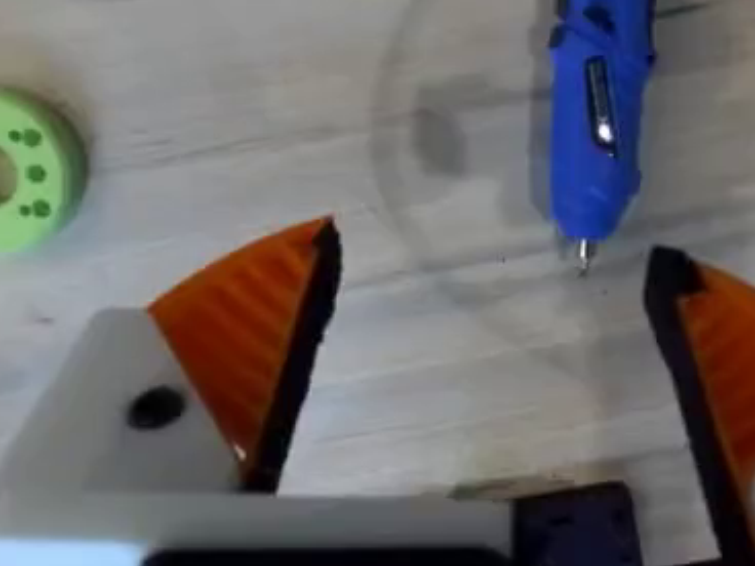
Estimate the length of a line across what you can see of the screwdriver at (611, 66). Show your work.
True size ≈ 4.9 cm
Edge pixels: (552, 65), (650, 67)
Apparent size = sqrt((650 - 552)^2 + (67 - 65)^2) = 98 px
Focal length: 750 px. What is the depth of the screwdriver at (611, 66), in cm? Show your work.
Depth = focal length * true size / apparent size = 750 * 4.9 / 98 = 37.5 cm
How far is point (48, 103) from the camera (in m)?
0.405
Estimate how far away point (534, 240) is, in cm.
42.8
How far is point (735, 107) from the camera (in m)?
0.412
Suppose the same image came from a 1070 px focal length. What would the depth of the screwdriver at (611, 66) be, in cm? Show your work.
Depth = focal length * true size / apparent size = 1070 * 4.9 / 98 = 53.5 cm
